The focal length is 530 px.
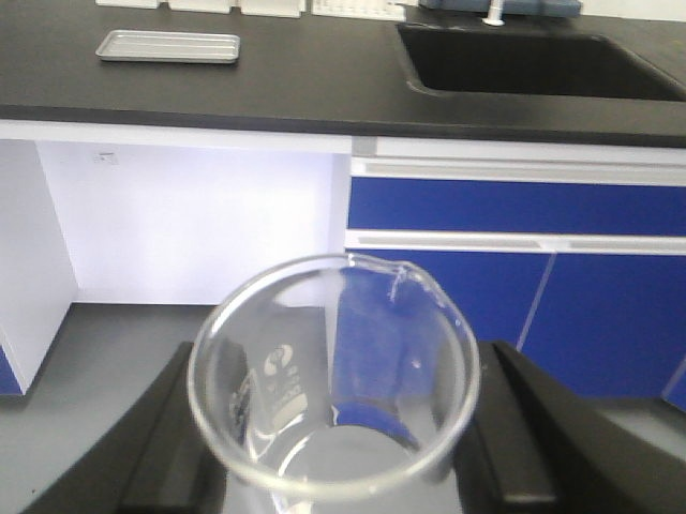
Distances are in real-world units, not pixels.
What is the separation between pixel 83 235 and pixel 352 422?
1.367m

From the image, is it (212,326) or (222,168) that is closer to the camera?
(212,326)

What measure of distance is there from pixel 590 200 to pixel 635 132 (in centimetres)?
13.9

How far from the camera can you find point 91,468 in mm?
75

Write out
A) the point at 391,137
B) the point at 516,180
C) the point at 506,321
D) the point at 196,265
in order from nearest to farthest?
the point at 391,137 → the point at 516,180 → the point at 506,321 → the point at 196,265

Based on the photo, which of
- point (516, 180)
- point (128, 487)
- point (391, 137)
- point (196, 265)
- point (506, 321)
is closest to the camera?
point (128, 487)

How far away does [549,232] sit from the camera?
958 millimetres

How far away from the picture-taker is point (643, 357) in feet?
3.846

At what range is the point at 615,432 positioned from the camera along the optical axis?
0.079 m

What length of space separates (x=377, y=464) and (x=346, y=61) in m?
0.959

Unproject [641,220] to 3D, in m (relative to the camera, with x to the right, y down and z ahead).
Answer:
(0.532, -0.035, 0.956)

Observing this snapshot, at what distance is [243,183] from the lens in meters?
1.268

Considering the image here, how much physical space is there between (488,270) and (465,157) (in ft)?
0.826

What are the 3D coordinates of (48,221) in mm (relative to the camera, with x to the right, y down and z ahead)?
(-692, -43, 1257)

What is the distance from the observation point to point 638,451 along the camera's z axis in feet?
0.241

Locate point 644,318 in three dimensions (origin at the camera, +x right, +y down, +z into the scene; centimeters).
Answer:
(61.9, 16.3, 110.0)

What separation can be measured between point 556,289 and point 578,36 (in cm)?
63.8

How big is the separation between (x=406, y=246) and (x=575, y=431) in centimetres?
87.8

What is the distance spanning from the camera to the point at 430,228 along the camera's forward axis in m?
0.935

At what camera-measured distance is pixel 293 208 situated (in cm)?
131.8

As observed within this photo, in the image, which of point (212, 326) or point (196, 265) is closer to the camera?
point (212, 326)

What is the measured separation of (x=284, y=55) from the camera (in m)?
0.998

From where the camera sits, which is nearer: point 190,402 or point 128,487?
point 128,487
